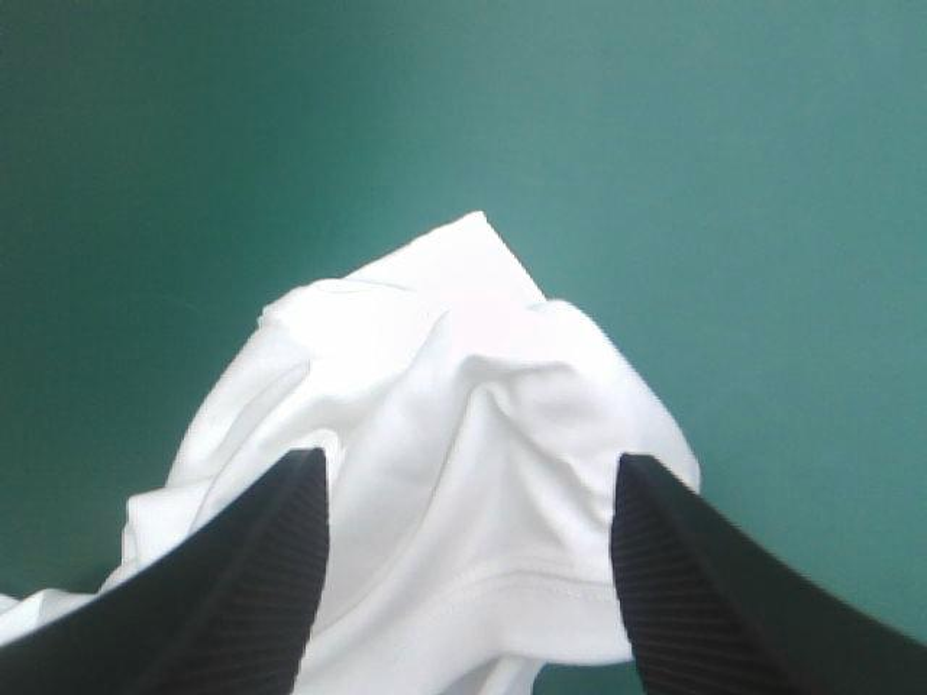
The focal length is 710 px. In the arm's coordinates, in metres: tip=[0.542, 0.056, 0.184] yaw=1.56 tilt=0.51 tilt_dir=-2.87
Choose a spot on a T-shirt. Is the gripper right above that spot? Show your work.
T-shirt: at (451, 390)
Where the gripper would land: (501, 471)
Gap right in the picture ≈ -0.010 m
Gap up in the picture ≈ 0.019 m
Picture right, in the arm's axes = (cos(yaw), sin(yaw)) = (cos(1.56), sin(1.56)) = (0.011, 1.000)
Picture up, in the arm's axes = (-sin(yaw), cos(yaw)) = (-1.000, 0.011)
Move = gap right × picture right + gap up × picture up = -0.010 × (0.011, 1.000) + 0.019 × (-1.000, 0.011) = (-0.019, -0.010) m
Goal = tip + move = (0.542, 0.056) + (-0.019, -0.010) = (0.523, 0.046) m
Distance to move = √((-0.019)² + (-0.010)²) = 0.021 m
Lined up (within 0.02 m)? 0.021 ≥ 0.02, so no
